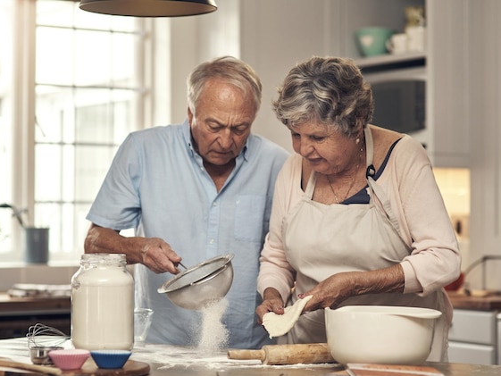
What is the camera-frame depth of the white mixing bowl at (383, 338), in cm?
183.7
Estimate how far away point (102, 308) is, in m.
1.951
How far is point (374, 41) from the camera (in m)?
4.664
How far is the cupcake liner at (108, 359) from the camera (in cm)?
179.0
